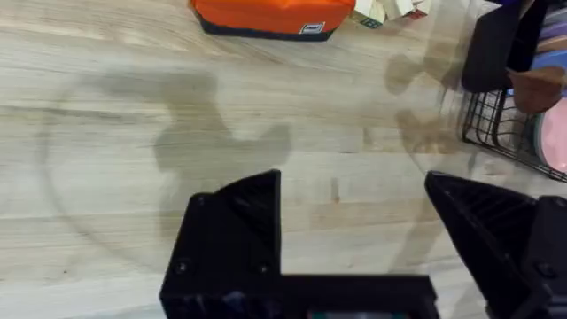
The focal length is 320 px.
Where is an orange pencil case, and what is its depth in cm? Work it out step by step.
Pixel: (299, 20)
Edges: (199, 20), (342, 20)
Apparent span = 342 − 199 = 143 px
Physical span ≈ 20.8 cm
Depth = focal length × physical span / apparent span = 320 × 20.8 / 143 = 46.5 cm
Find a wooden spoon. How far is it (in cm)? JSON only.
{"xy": [538, 83], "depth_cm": 44.4}
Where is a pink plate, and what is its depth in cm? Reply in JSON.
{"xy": [554, 123], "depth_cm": 73.9}
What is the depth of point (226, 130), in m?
0.490
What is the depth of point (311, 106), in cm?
53.9
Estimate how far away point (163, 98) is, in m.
0.454
